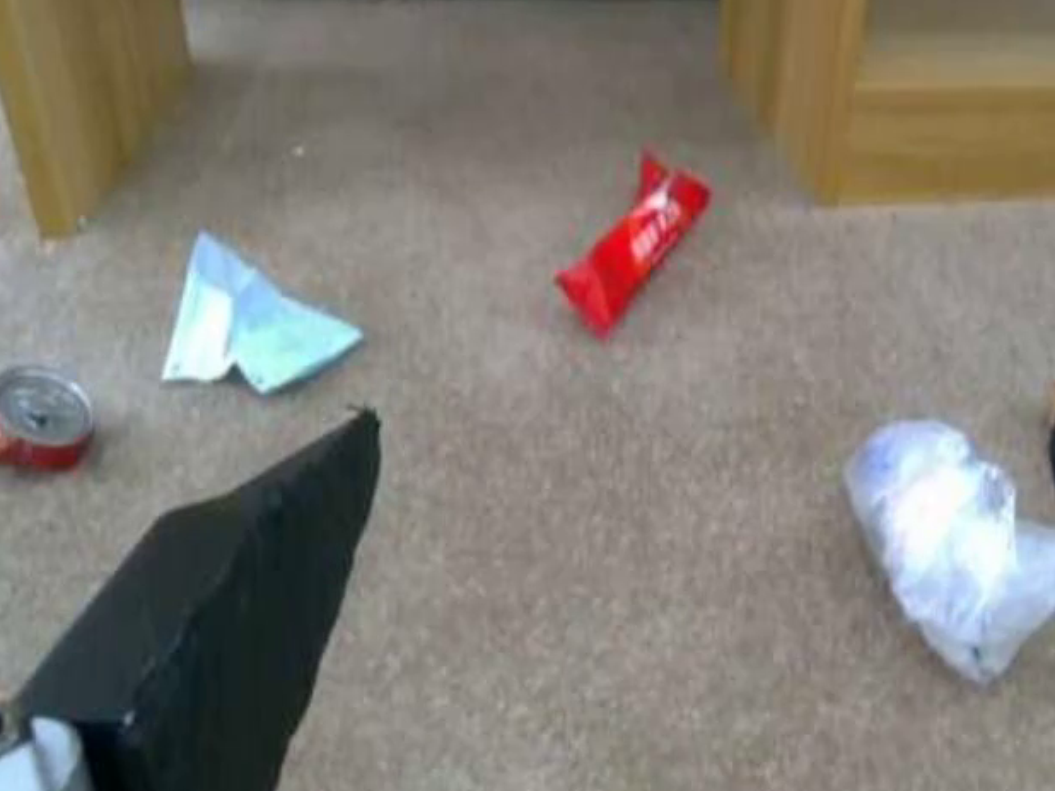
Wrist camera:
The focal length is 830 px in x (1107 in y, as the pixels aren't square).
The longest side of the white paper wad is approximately 12.7 cm.
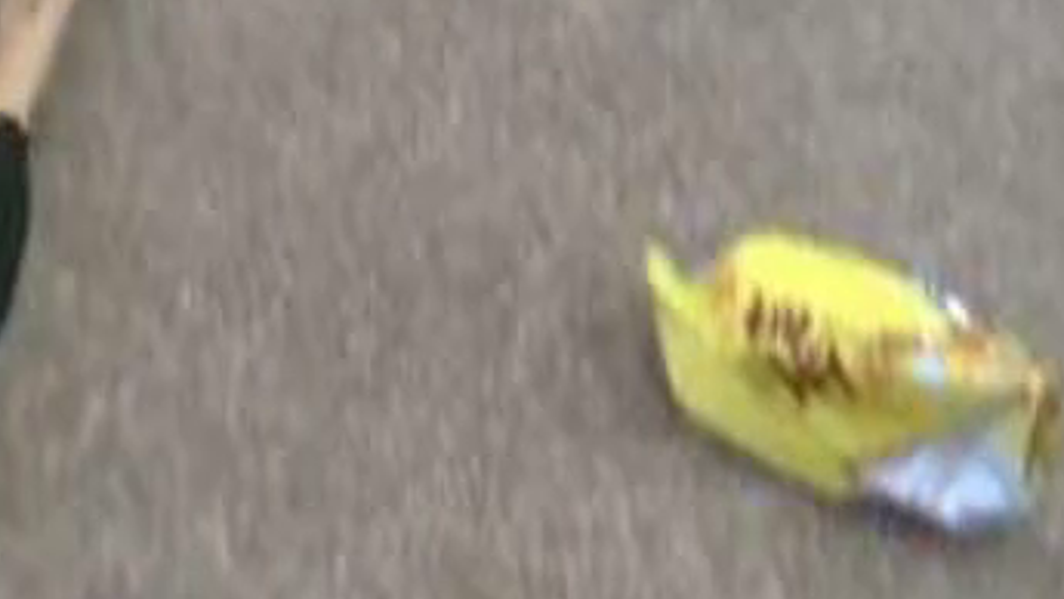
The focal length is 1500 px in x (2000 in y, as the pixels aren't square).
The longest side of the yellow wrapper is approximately 10.0 cm.
